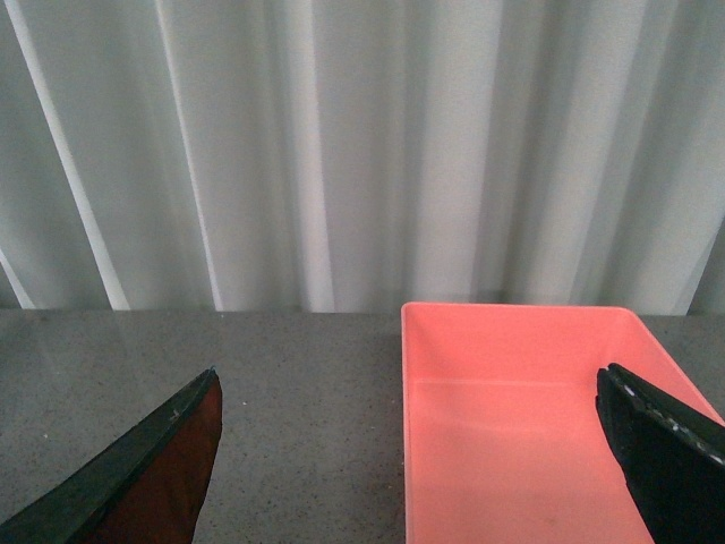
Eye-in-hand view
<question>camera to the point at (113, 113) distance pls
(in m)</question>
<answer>0.549</answer>
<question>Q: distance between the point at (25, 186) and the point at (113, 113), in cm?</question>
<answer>17.0</answer>
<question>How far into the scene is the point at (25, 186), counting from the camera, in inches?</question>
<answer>23.4</answer>
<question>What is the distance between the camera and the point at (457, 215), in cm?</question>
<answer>57.6</answer>
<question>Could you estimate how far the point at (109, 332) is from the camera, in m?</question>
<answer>0.620</answer>
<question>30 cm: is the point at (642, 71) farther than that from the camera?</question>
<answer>Yes</answer>
